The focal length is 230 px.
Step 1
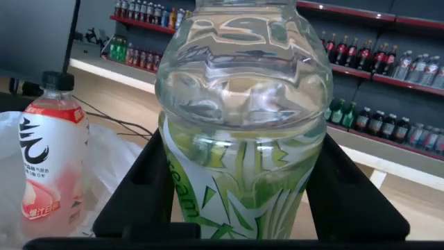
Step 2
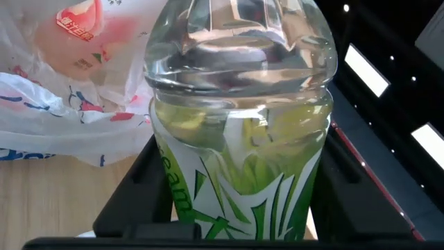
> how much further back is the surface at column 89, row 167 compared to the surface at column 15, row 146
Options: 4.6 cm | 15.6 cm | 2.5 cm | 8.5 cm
8.5 cm
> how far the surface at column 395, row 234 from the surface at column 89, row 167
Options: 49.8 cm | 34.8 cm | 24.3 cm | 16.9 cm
24.3 cm
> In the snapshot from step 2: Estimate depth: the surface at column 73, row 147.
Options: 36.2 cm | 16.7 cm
16.7 cm
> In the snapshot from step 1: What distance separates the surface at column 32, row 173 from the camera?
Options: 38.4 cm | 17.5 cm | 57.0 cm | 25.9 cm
25.9 cm
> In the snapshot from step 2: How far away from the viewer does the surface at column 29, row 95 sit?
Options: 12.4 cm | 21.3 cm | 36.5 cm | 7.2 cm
12.4 cm
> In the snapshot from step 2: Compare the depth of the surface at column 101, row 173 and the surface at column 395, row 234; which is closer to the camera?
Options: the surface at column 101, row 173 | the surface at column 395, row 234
the surface at column 395, row 234
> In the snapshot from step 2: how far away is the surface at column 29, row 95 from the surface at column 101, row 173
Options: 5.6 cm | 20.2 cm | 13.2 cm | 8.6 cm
13.2 cm
